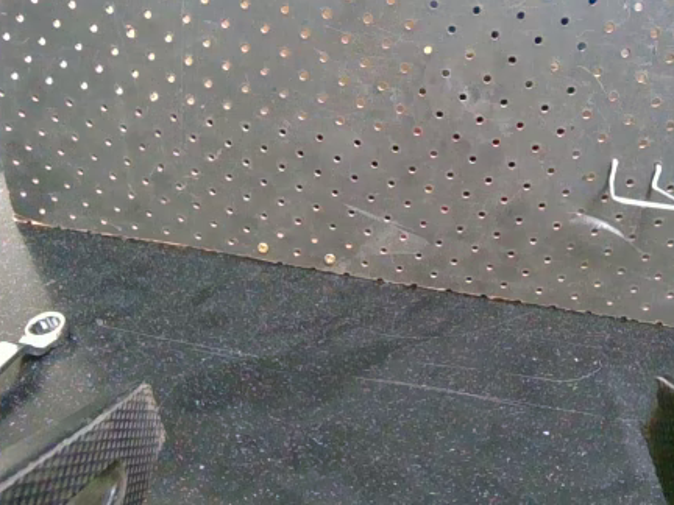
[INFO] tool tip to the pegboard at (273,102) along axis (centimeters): 26.4
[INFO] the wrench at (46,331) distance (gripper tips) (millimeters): 299
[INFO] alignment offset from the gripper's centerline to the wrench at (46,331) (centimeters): left by 22.2; down by 12.0
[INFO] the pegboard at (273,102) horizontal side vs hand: left
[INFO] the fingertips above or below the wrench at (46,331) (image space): below
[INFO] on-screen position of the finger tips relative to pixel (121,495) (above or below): above
